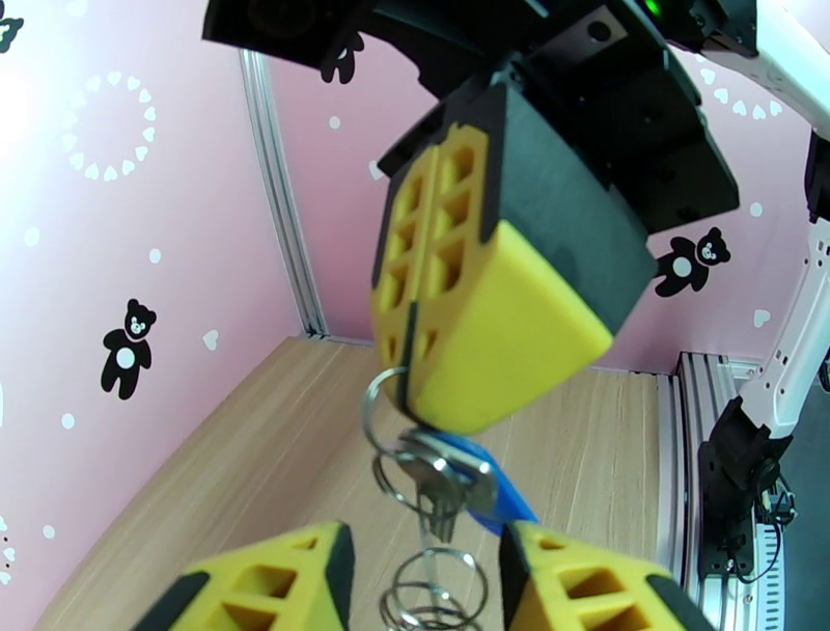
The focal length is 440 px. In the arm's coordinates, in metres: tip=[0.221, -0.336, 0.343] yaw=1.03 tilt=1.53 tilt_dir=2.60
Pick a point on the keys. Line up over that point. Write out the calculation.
Keys: pixel (444, 493)
Going straight down, the gripper lands at: (435, 538)
Offset right in the image ≈ 0.004 m
Offset up in the image ≈ 0.003 m
Image right, in the arm's axes = (cos(yaw), sin(yaw)) = (cos(1.03), sin(1.03)) = (0.515, 0.857)
Image up, in the arm's axes = (-sin(yaw), cos(yaw)) = (-0.857, 0.515)
Move = offset right × image right + offset up × image up = 0.004 × (0.515, 0.857) + 0.003 × (-0.857, 0.515) = (-0.001, 0.005) m
Goal = tip + move = (0.221, -0.336) + (-0.001, 0.005) = (0.220, -0.331) m
Length of the move = √((-0.001)² + 0.005²) = 0.005 m
Lined up before the move (within 0.02 m)? 0.005 < 0.02, so yes
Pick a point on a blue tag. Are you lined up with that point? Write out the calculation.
Blue tag: pixel (503, 503)
Going straight down, the gripper lands at: (435, 538)
Offset right in the image ≈ 0.016 m
Offset up in the image ≈ 0.003 m
Image right, in the arm's axes = (cos(yaw), sin(yaw)) = (cos(1.03), sin(1.03)) = (0.515, 0.857)
Image up, in the arm's axes = (-sin(yaw), cos(yaw)) = (-0.857, 0.515)
Move = offset right × image right + offset up × image up = 0.016 × (0.515, 0.857) + 0.003 × (-0.857, 0.515) = (0.006, 0.015) m
Goal = tip + move = (0.221, -0.336) + (0.006, 0.015) = (0.227, -0.321) m
Length of the move = √(0.006² + 0.015²) = 0.016 m
Lined up (within 0.02 m)? 0.016 < 0.02, so yes
